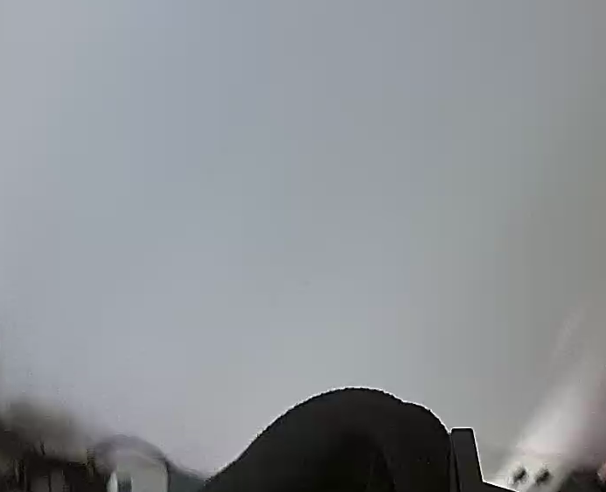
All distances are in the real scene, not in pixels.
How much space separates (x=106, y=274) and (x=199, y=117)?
214mm

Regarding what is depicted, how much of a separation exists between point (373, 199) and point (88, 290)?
0.373 m

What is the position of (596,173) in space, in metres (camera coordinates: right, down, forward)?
(0.457, -0.124, 0.752)

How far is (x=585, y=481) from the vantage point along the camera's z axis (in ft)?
3.342

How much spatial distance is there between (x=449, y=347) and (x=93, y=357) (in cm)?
52.4

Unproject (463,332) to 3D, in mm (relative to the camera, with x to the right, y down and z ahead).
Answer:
(247, 134, 796)

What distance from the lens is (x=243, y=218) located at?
0.641m

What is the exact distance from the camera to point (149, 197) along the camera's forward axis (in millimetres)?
599

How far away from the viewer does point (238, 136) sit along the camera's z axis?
60.0cm

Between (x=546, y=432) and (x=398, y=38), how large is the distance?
80.8 centimetres

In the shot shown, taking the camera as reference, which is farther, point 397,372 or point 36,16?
point 397,372

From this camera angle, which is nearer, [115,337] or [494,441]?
[115,337]

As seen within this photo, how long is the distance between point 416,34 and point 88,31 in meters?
0.376

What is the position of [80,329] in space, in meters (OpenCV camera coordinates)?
(-0.285, 0.098, 0.632)

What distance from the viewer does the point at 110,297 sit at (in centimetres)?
63.0

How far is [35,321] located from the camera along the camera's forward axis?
60.8cm

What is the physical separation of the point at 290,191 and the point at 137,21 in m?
0.271

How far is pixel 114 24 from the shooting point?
510 mm

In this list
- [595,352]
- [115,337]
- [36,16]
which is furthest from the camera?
[595,352]

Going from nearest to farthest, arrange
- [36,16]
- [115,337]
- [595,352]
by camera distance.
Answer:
[36,16], [115,337], [595,352]

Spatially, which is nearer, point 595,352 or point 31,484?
point 31,484

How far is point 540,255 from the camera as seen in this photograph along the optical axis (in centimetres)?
78.2

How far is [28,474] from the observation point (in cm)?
58.6
